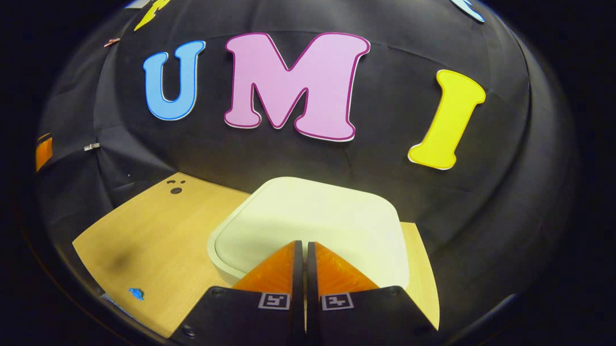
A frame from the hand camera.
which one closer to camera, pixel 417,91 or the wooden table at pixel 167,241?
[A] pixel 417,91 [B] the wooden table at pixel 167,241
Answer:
[A]
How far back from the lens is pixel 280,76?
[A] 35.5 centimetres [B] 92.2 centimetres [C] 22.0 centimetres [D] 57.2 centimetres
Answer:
[A]
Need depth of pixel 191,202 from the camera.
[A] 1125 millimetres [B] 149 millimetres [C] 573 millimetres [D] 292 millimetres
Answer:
[C]
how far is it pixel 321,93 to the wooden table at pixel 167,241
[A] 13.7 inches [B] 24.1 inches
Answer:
[B]
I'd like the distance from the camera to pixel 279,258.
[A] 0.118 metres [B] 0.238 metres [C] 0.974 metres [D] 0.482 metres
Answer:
[A]
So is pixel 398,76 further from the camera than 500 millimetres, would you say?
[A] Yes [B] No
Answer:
[B]
